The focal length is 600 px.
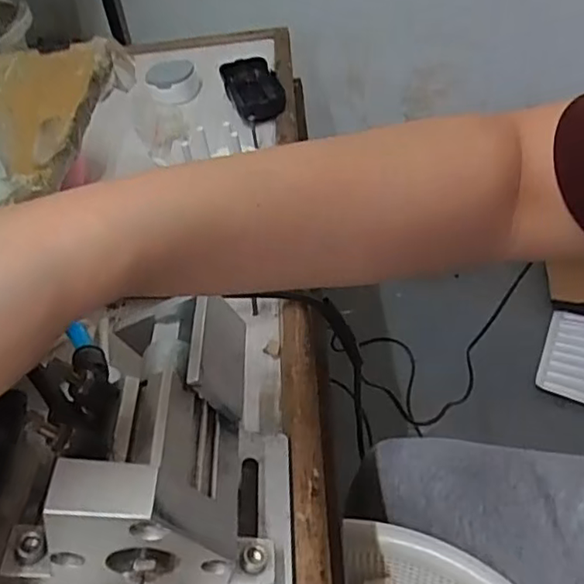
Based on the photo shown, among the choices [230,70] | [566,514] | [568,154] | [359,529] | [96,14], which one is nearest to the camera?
[568,154]

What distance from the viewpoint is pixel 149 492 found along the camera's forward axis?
0.691 feet

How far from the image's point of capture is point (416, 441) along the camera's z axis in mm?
574

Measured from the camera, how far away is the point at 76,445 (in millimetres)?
220

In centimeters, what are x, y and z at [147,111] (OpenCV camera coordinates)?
(-14.3, -18.0, 59.3)

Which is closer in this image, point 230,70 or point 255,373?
point 255,373

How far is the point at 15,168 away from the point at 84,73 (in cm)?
9.2

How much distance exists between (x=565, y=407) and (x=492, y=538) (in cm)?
81.7

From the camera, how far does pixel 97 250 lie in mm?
169

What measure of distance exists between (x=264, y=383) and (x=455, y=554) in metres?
0.215

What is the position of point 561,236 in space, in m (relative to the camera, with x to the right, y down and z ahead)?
(0.124, -0.026, 0.275)

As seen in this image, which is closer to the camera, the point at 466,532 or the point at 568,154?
the point at 568,154

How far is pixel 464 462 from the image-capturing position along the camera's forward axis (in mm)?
520

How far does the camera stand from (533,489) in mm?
448

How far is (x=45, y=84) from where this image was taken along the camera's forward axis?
35.1 centimetres

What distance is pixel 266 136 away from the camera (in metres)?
0.583

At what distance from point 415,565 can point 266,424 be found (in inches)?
8.13

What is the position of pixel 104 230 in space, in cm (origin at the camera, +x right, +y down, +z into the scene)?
(-5.3, -1.8, 17.0)

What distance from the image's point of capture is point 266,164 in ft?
0.700

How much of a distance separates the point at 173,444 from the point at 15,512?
0.087 m

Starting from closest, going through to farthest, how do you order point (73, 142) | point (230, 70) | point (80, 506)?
1. point (80, 506)
2. point (73, 142)
3. point (230, 70)
